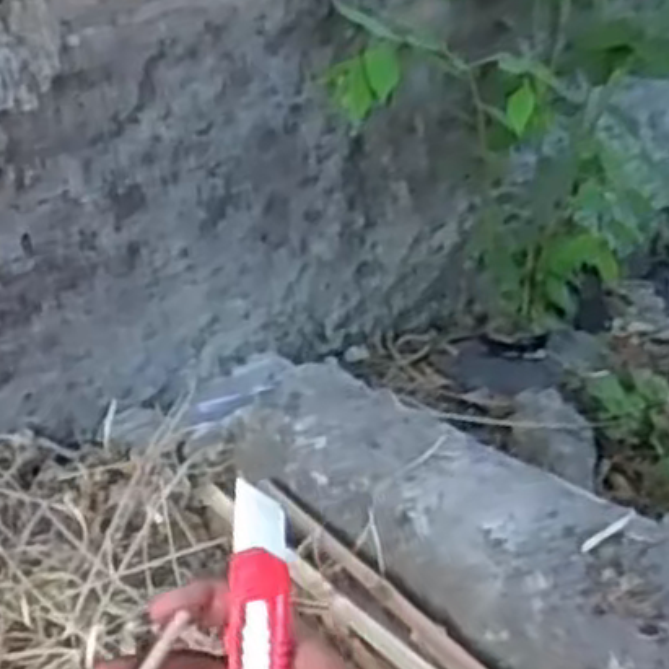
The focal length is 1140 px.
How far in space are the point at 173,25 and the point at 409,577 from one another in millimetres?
677

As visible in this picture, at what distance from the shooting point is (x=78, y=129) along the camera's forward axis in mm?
1243

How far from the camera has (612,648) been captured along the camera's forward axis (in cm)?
102.0

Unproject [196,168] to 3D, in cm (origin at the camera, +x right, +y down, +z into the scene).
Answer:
(-17.1, -20.4, 140.4)

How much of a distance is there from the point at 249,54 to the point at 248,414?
1.457ft

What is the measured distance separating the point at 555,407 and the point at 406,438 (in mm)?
452

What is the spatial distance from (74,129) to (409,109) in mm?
631

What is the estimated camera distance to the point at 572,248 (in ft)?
6.385

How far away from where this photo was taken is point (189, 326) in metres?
1.489

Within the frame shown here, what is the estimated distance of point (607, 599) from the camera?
105.5 cm

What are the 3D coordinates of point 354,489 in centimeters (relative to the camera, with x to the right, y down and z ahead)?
(2.0, 16.4, 120.0)

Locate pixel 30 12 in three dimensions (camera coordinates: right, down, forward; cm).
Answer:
(-31.2, -32.9, 116.3)

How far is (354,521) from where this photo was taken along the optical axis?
117.8cm

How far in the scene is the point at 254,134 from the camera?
145.6cm

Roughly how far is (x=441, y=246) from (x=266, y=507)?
4.940ft

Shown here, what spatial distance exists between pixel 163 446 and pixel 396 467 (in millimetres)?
291

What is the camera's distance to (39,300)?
1.290 m

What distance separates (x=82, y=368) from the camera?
1.371 metres
